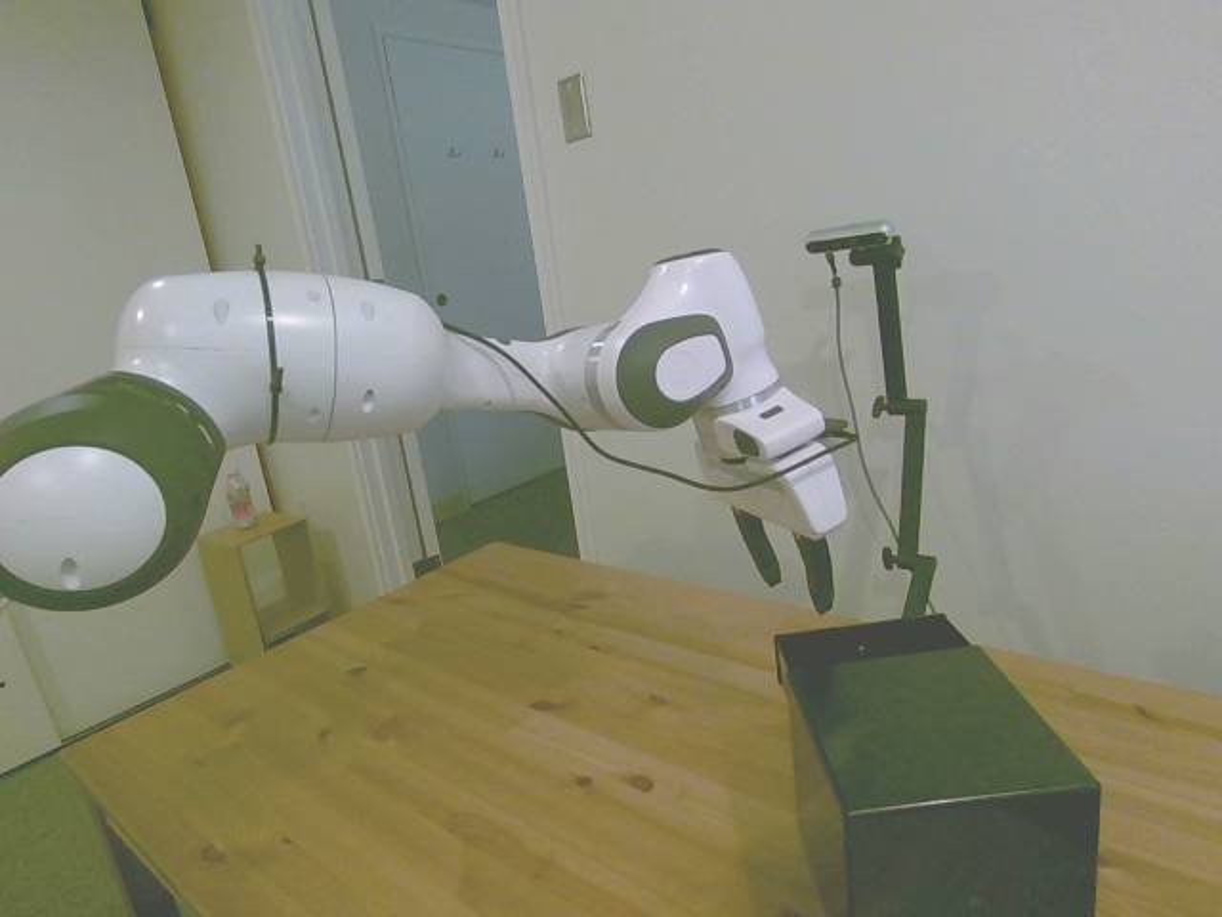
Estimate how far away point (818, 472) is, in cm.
61.8
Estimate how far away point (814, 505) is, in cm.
61.8
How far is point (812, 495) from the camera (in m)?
0.616
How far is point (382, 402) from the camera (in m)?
0.467
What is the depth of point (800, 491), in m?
0.614
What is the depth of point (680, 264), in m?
0.618
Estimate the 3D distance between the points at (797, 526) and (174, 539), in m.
0.467
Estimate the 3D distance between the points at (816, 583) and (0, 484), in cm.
58.8
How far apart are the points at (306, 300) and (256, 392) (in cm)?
6.2
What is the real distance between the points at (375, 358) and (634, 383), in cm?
20.2
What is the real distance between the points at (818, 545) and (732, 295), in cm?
23.4
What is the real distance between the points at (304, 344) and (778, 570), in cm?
52.6
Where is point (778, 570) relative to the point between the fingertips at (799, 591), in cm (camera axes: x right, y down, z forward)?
-1.3, -1.6, 3.6
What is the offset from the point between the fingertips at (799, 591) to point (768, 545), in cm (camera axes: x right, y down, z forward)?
-2.5, -4.2, 2.7
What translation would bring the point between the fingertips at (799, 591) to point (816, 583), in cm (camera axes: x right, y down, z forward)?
0.1, -1.7, -6.0
